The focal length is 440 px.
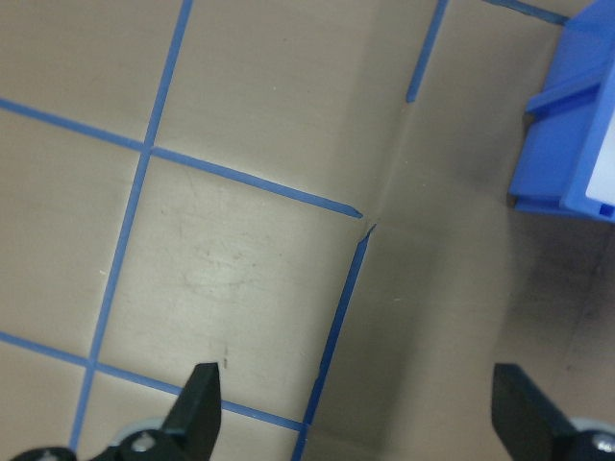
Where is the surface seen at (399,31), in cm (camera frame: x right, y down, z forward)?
(8.6, -19.6, 43.5)

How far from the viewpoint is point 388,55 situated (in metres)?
0.437

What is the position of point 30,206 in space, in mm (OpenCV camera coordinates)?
(-293, -26, 463)

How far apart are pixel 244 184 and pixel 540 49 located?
1.049 feet

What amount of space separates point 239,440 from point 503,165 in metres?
0.397

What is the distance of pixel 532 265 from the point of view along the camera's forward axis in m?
0.452

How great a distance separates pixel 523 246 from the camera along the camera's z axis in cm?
45.0

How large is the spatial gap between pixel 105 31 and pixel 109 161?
0.425 feet

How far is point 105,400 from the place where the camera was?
0.479 meters

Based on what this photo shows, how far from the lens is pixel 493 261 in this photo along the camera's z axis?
452mm

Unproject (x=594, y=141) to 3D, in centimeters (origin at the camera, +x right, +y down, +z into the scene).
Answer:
(19.4, -6.1, 30.4)

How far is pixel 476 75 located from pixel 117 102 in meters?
0.359

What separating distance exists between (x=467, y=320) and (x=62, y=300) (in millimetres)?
425

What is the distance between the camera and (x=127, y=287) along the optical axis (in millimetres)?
467

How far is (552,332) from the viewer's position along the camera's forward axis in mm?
457

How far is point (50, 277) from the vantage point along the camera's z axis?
0.469 meters

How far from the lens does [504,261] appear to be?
1.483 ft

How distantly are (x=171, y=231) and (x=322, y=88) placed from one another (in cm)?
21.2
